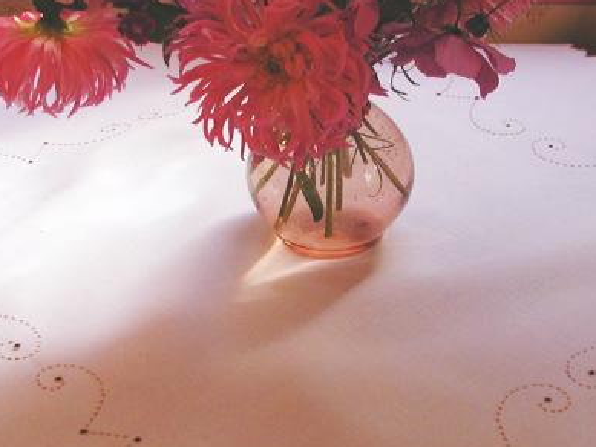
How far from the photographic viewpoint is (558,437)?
35.4 inches

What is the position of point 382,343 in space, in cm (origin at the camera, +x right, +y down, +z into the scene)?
(7, 10, 100)

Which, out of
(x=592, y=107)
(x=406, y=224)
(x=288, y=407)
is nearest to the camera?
(x=288, y=407)

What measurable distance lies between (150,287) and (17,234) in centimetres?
16

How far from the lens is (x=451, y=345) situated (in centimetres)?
100

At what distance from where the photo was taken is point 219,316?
3.42 feet

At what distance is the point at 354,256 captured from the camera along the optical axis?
3.65ft

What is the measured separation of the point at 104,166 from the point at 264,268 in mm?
262

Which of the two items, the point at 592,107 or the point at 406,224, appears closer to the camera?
the point at 406,224

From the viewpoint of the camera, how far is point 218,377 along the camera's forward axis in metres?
0.97

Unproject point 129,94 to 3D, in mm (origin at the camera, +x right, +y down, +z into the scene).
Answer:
(-196, -150, 1426)

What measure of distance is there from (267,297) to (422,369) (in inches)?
6.4

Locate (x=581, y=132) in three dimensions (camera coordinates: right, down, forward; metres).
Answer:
(0.31, -0.10, 1.32)

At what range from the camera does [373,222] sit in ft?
3.60

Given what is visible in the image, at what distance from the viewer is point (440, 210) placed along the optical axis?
1.18m

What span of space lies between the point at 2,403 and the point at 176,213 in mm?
303

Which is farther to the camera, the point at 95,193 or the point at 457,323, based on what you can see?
the point at 95,193

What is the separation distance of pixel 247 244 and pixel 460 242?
20 cm

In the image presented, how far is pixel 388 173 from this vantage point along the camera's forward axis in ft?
3.48

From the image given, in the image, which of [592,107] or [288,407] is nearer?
[288,407]

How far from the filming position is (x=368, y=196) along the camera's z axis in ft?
3.53

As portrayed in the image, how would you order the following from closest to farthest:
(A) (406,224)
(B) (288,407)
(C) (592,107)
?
1. (B) (288,407)
2. (A) (406,224)
3. (C) (592,107)

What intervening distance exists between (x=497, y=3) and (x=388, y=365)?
0.97ft
